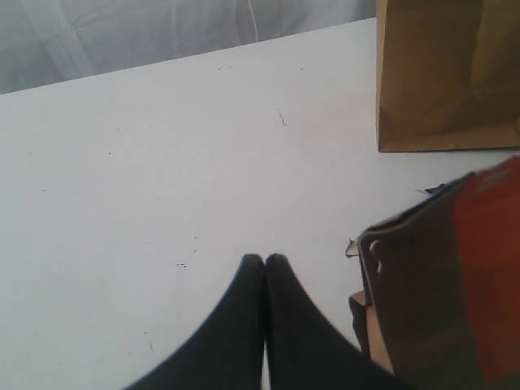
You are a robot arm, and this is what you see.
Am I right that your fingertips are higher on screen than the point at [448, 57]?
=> no
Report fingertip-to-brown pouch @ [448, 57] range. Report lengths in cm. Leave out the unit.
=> 29.2
